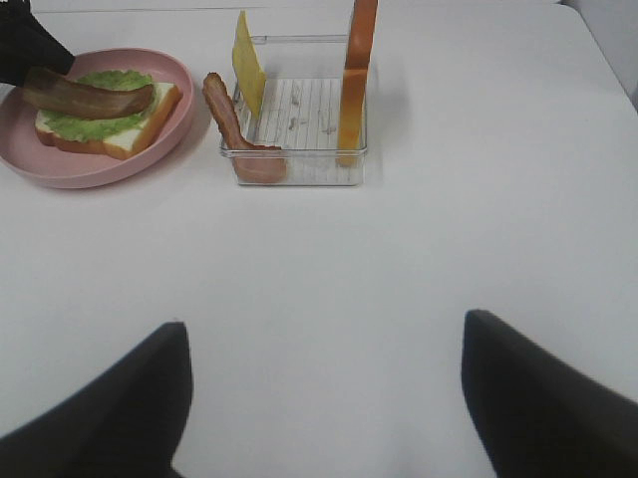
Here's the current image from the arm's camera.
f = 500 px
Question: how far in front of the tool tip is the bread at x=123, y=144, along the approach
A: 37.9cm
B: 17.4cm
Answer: A

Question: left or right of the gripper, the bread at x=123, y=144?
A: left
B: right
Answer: A

